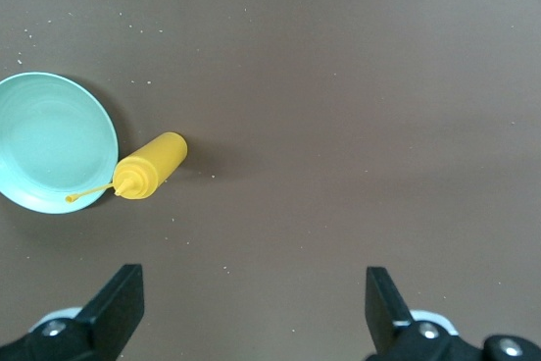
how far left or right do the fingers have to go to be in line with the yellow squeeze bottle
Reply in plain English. Laterally, the yellow squeeze bottle lies away from the gripper tips by 13.5 cm to the left.
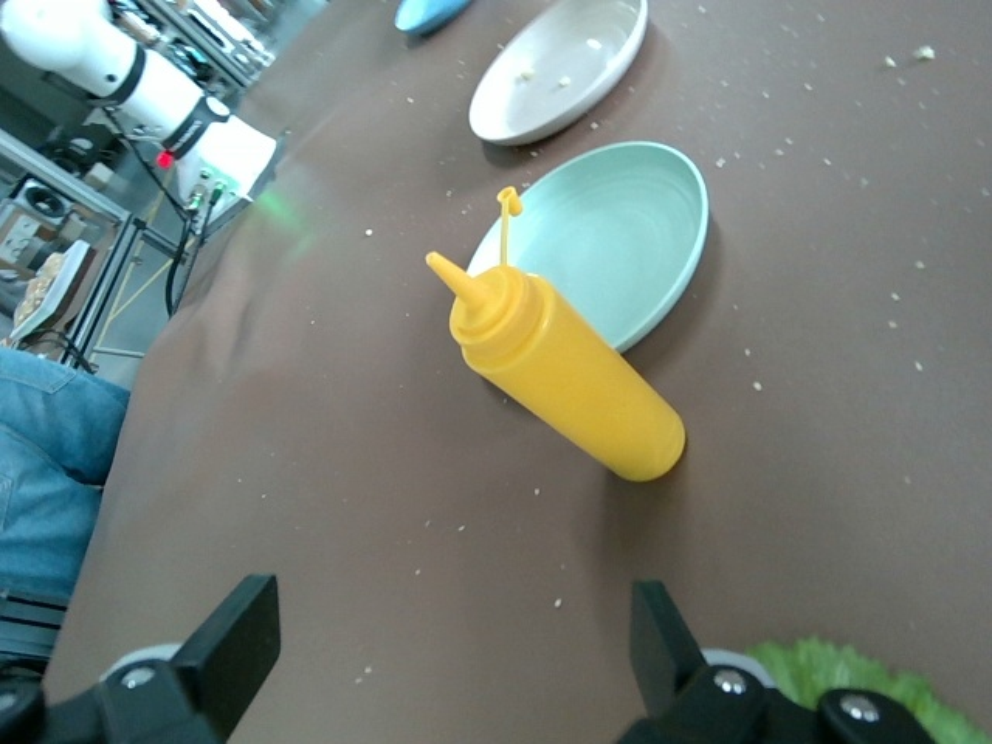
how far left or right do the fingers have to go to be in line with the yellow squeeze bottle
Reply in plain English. Laterally, the yellow squeeze bottle lies away from the gripper tips by 2.1 cm to the right.
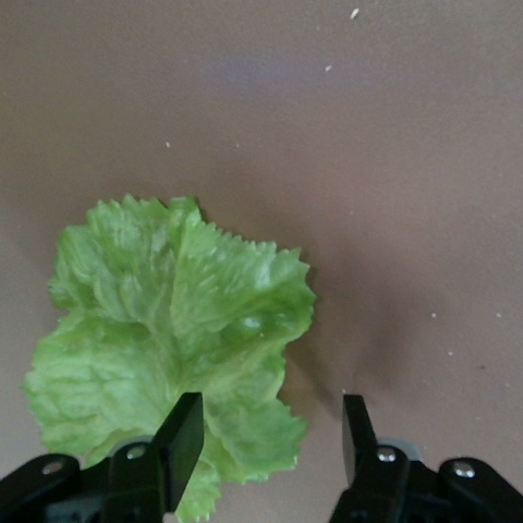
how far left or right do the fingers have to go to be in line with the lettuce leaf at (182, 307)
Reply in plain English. Laterally, the lettuce leaf lies away from the gripper tips by 3.2 cm to the left.
